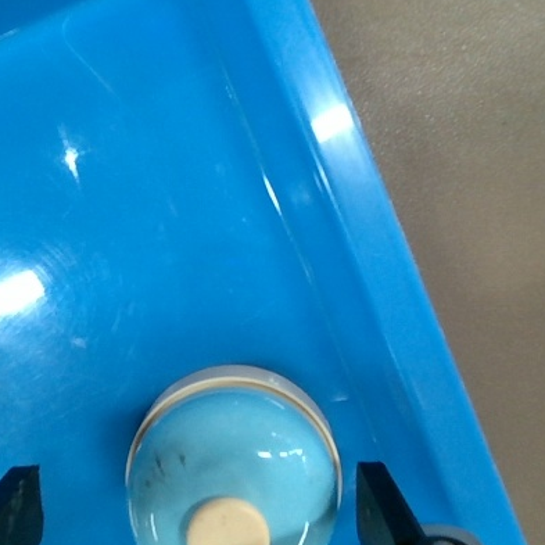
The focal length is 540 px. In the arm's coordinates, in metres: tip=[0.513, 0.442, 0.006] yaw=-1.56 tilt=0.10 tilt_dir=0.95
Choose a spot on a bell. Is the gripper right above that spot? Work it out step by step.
Bell: pixel (233, 488)
Spot straight below the gripper: (198, 473)
Offset right in the picture ~ 0.013 m
Offset up in the picture ~ 0.009 m (measured in the arm's xy plane; from this camera angle, the point appears below the landing spot)
Picture right, in the arm's axes = (cos(yaw), sin(yaw)) = (cos(-1.56), sin(-1.56)) = (0.011, -1.000)
Picture up, in the arm's axes = (-sin(yaw), cos(yaw)) = (1.000, 0.011)
Move = offset right * picture right + offset up * picture up = 0.013 * (0.011, -1.000) + 0.009 * (1.000, 0.011) = (0.009, -0.013) m
Target = tip + move = (0.513, 0.442) + (0.009, -0.013) = (0.522, 0.429) m
Distance to move = sqrt(0.009**2 + (-0.013)**2) = 0.016 m
Lined up (within 0.02 m)? 0.016 < 0.02, so yes
